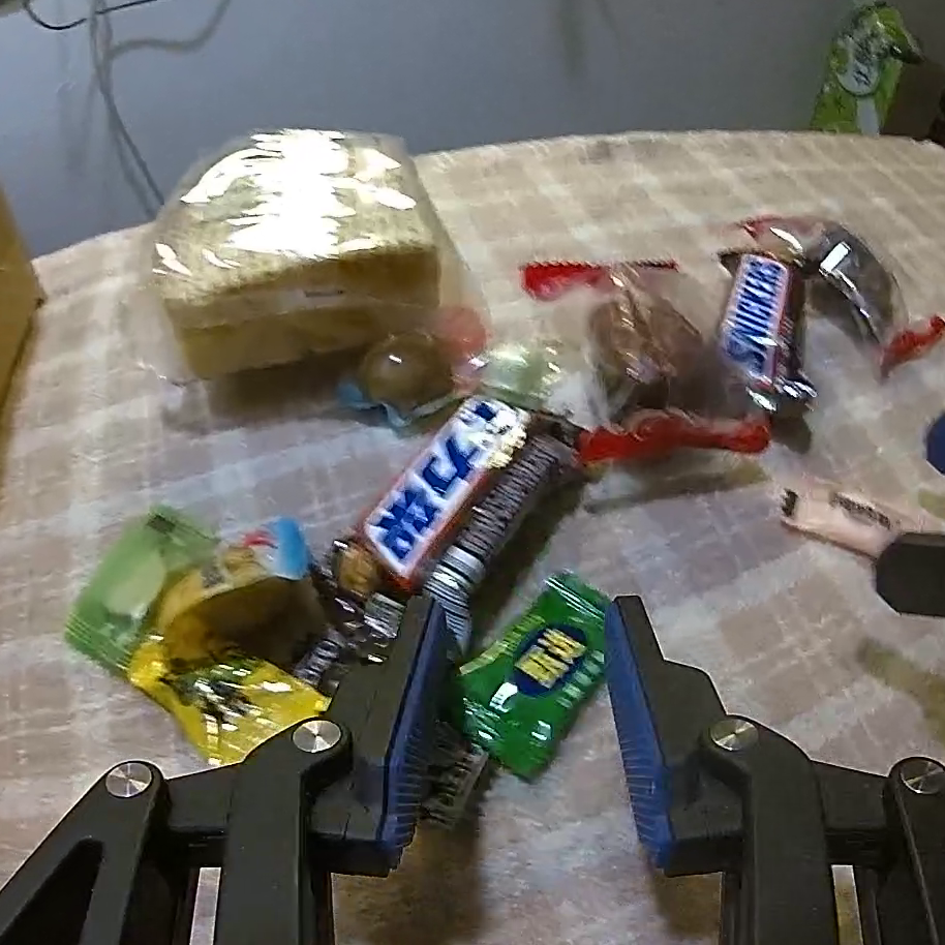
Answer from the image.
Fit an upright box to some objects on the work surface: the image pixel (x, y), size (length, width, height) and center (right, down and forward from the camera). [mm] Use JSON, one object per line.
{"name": "red clear snack package", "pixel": [656, 384], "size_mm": [68, 52, 29], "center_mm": [47, -30, 173]}

